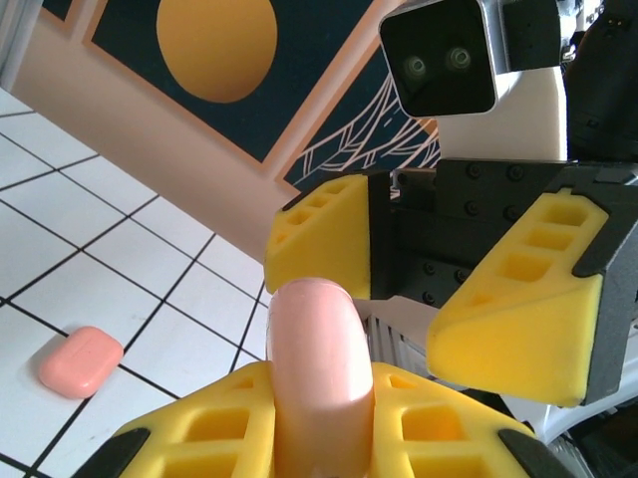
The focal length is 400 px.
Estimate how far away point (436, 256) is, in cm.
17.7
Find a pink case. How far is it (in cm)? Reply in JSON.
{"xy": [78, 367], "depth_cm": 29.6}
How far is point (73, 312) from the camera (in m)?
0.352
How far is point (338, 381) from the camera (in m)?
0.072
